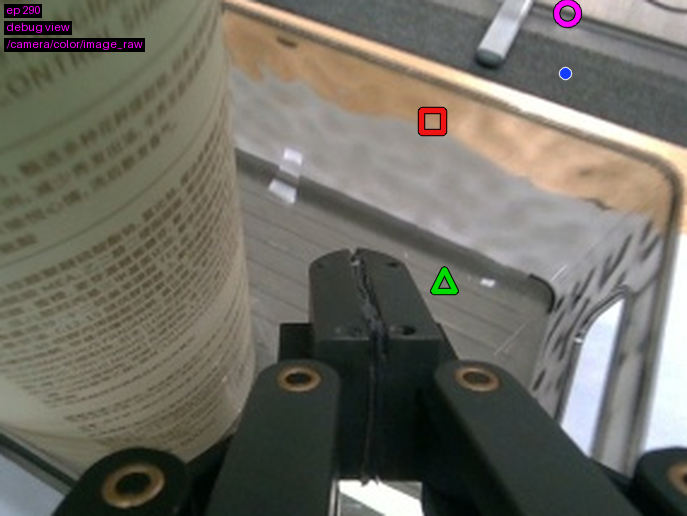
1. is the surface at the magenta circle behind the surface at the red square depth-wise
yes
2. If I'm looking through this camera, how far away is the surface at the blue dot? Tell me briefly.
I'd estimate 1.28 m.
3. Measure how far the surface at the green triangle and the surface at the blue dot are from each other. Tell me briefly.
1.25 m or so.
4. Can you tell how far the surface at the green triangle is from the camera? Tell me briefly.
Its depth is about 0.22 m.
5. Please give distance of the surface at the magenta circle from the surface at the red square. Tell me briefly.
Straight line: 1.46 m.
